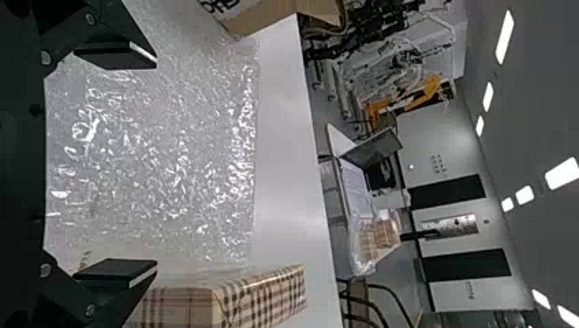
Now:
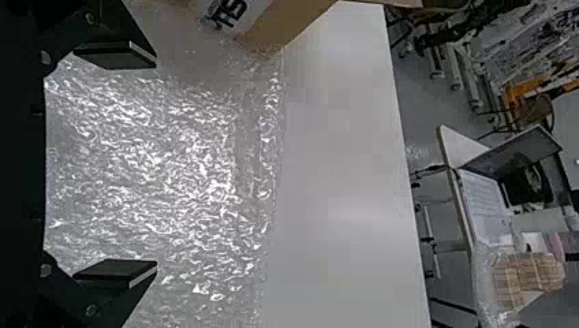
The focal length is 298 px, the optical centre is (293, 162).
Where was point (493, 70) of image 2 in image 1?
[358, 87]
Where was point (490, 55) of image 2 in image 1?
[357, 75]
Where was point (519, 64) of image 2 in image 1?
[376, 86]
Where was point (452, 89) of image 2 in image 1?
[329, 99]
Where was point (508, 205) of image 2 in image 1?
[369, 190]
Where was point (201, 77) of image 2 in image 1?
[203, 54]
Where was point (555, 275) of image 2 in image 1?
[396, 234]
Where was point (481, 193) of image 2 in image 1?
[353, 178]
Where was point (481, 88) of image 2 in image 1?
[349, 101]
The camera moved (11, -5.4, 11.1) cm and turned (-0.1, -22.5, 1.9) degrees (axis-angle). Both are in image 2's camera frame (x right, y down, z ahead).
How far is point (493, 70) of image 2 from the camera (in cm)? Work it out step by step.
Same point in image 1: (358, 87)
Lens distortion: small
Without the rotation = (358, 87) rotated by (0.1, 22.5, -1.9) degrees = (497, 68)
Shift in x = 497 - 493 = 4 px, too small to triangulate
Estimated depth ≈ 395.8 cm
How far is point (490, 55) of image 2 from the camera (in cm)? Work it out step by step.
Same point in image 1: (357, 75)
Lens distortion: small
Without the rotation = (357, 75) rotated by (0.1, 22.5, -1.9) degrees = (495, 54)
Shift in x = 495 - 490 = 5 px, too small to triangulate
Estimated depth ≈ 372.7 cm
